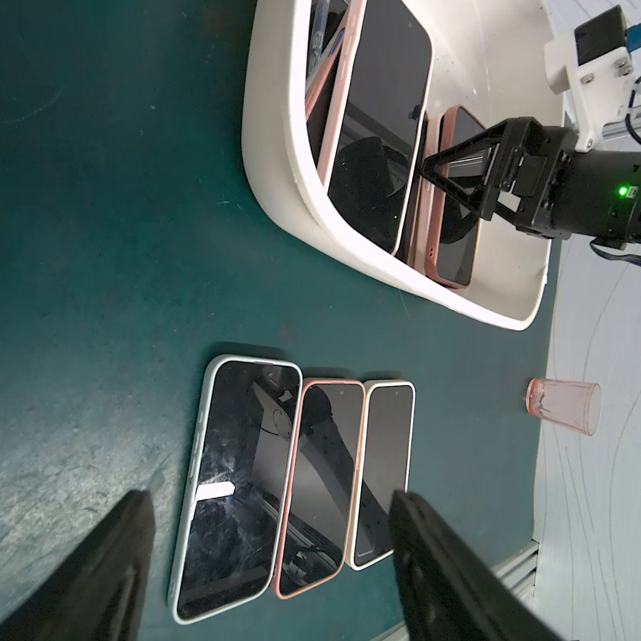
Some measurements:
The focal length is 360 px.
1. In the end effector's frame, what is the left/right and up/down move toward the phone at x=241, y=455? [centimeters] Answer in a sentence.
To line the gripper up with the phone at x=241, y=455 in its own frame, it should move 2.0 cm left and 9.0 cm down.
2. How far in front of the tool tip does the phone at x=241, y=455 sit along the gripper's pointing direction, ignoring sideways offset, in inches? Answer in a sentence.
The approach-axis offset between the TCP and the phone at x=241, y=455 is 4.0 in.
